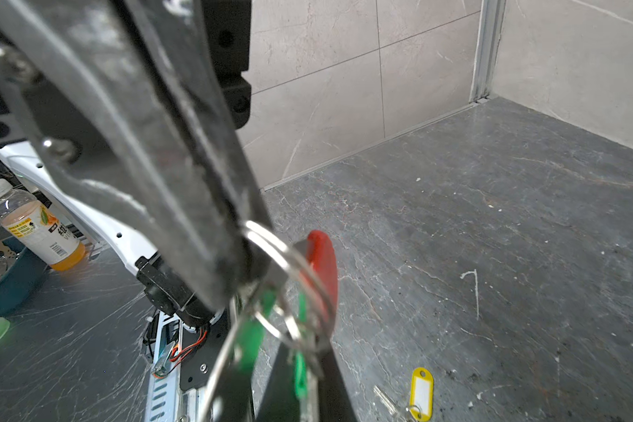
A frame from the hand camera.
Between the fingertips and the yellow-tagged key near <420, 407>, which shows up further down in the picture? the yellow-tagged key near <420, 407>
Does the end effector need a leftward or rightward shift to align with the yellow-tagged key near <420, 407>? right
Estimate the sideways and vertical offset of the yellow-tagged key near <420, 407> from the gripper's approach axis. right: 12.2 centimeters; down: 24.6 centimeters
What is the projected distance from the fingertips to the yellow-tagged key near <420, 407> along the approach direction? about 10.5 centimeters
